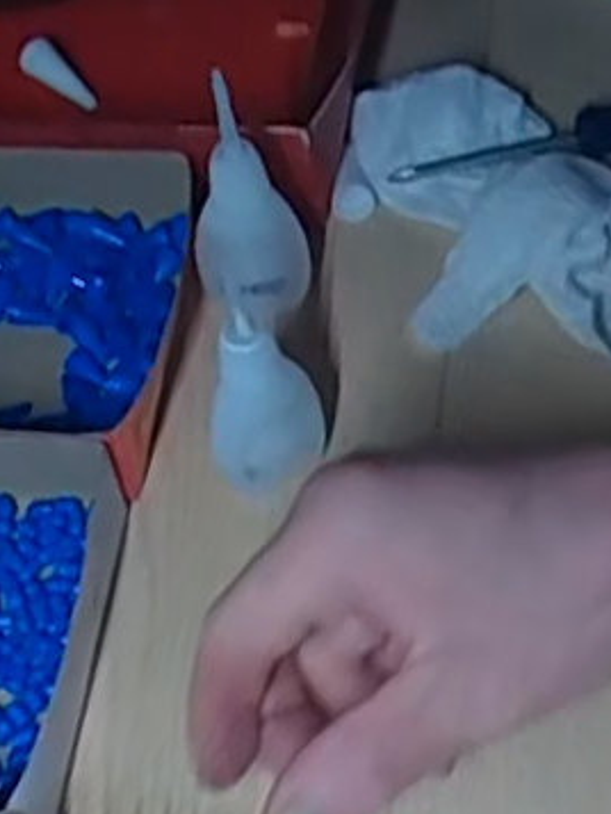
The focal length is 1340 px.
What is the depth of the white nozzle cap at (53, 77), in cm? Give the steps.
Opposite edges: (24, 44), (92, 112)
Physical span ≈ 3.7 cm
Span in pixels = √((92 - 24)² + (112 - 44)²) = 96 px
Distance = focal length · physical span / span in pixels = 1340 · 3.7 / 96 = 51.6 cm
